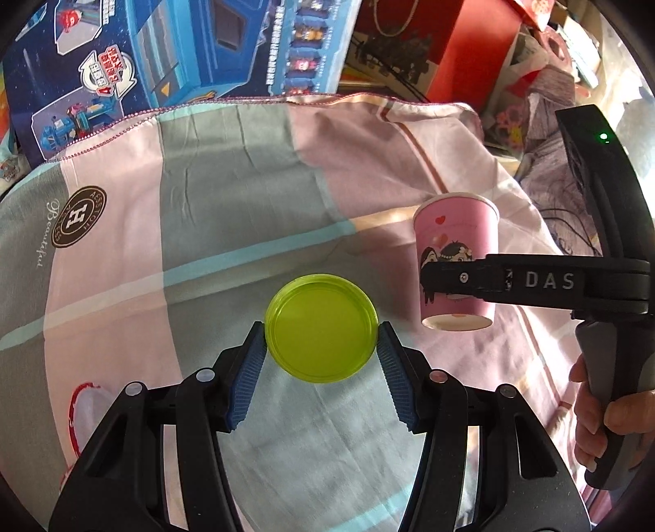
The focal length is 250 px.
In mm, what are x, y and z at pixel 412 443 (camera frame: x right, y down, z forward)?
(62, 120, 130)

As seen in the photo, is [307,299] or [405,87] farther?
[405,87]

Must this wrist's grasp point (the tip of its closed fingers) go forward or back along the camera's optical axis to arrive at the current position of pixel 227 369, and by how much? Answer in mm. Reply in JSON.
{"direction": "back", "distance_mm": 52}

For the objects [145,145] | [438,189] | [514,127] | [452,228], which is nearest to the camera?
[452,228]

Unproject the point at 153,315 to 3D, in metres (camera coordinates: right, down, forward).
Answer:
(-0.114, 0.034, 0.143)

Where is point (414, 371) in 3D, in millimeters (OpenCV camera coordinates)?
(32, 36, 76)

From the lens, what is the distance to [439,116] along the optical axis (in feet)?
0.95

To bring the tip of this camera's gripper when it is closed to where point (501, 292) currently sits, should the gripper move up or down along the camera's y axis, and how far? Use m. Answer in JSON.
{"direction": "up", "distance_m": 0.022}

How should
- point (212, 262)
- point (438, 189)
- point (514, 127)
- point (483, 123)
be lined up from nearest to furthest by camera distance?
point (212, 262) < point (438, 189) < point (514, 127) < point (483, 123)

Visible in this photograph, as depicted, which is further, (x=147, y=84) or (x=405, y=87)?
(x=405, y=87)

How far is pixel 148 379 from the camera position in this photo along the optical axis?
0.396 feet

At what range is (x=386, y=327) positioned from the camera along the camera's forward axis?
0.11m

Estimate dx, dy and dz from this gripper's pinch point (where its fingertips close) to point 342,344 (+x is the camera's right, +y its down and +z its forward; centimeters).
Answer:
(1.1, 0.3, -1.4)

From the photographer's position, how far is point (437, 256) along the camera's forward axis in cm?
15.1

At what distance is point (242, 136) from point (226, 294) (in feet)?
0.61

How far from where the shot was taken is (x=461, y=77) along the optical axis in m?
0.34

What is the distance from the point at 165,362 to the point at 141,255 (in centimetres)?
8.8

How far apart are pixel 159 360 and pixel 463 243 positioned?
0.21 m

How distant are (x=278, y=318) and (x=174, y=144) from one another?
23.2cm

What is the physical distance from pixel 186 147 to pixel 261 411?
261 mm

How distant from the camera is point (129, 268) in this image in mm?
155

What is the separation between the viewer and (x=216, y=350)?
14.2 cm

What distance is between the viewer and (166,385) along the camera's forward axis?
122mm

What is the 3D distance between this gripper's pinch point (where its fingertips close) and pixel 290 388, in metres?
0.04

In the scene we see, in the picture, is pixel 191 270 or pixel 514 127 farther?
pixel 514 127

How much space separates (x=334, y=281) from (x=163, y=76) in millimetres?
259

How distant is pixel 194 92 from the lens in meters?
0.20
